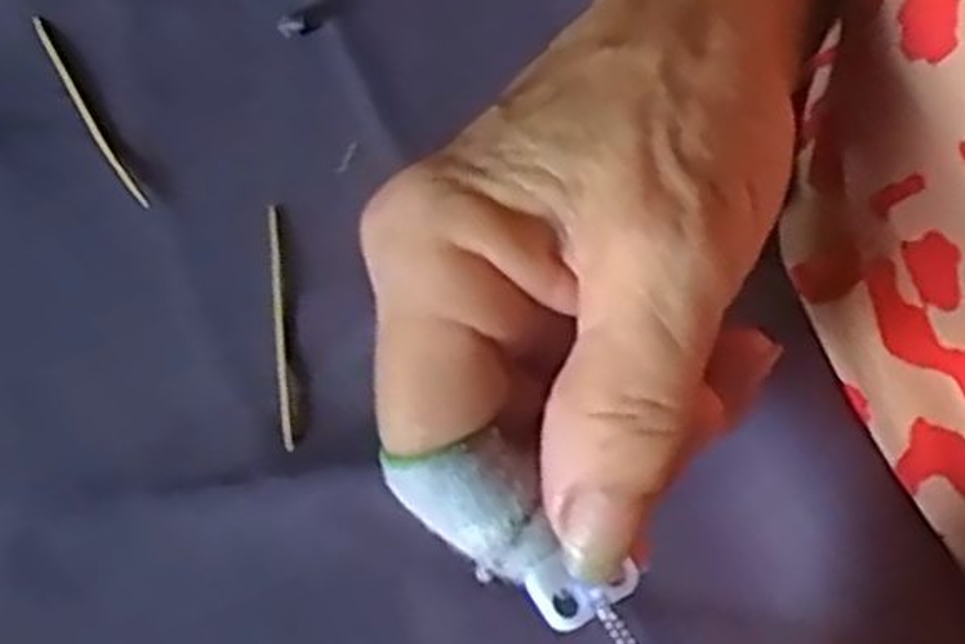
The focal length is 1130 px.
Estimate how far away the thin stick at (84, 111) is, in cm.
28.1
